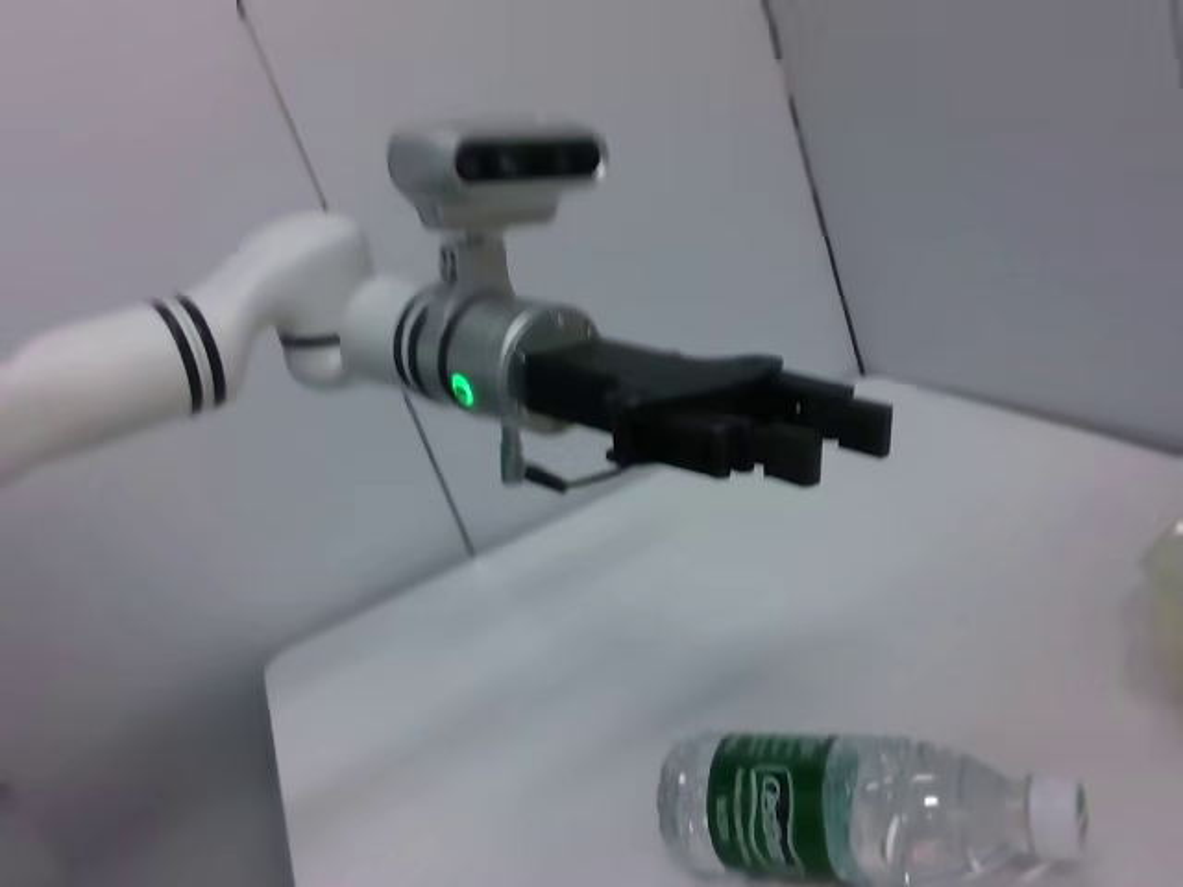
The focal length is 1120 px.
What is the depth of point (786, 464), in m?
0.450
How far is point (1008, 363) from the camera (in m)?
0.864
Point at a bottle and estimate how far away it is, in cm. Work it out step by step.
Position in the image: (869, 815)
Edges: (656, 806), (1085, 815)
Apparent span = sqrt((1085 - 656)^2 + (815 - 806)^2) = 429 px
True span: about 17.6 cm
Depth = focal length * true span / apparent span = 1120 * 17.6 / 429 = 45.9 cm
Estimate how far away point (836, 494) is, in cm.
85.0
